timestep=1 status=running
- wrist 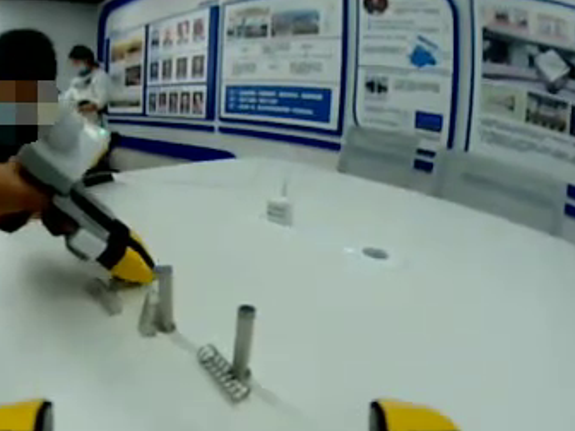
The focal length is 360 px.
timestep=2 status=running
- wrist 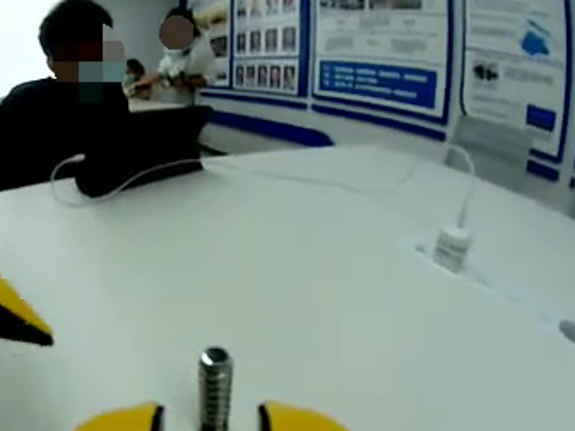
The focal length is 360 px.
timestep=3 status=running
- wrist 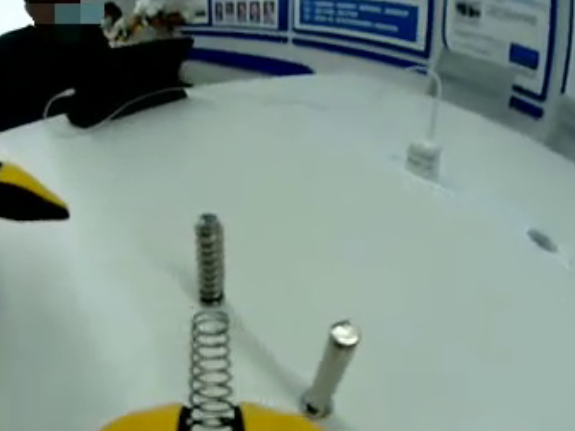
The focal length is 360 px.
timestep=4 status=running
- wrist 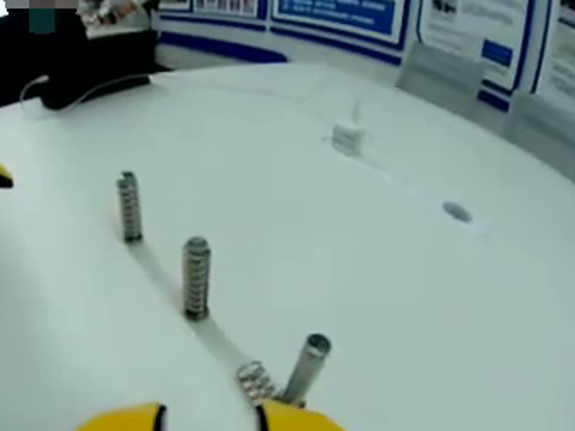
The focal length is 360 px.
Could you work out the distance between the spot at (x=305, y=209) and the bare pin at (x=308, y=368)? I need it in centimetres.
around 20.7cm
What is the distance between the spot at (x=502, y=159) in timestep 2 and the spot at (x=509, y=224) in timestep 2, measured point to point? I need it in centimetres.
around 129.2cm
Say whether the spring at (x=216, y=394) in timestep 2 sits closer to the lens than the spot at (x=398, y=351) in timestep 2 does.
yep
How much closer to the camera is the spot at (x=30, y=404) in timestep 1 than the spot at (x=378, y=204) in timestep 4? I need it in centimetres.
29.4cm
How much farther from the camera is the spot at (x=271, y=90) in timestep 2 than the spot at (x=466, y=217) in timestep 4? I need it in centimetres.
278.0cm
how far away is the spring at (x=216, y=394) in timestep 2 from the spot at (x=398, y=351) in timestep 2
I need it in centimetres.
around 14.8cm
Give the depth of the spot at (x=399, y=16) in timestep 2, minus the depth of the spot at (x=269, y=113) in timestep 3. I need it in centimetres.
145.8cm
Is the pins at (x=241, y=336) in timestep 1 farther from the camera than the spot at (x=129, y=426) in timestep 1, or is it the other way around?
the pins at (x=241, y=336) in timestep 1
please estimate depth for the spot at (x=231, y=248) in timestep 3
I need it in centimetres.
around 25.6cm
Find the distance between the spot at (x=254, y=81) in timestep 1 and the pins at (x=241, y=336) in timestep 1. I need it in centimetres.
around 273.5cm
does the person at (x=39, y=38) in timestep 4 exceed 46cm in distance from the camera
yep
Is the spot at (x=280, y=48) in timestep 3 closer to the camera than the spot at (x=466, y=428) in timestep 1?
nope
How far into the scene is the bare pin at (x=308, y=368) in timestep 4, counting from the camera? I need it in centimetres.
around 14.3cm
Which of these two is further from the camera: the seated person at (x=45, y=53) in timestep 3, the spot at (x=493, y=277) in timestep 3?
the seated person at (x=45, y=53) in timestep 3
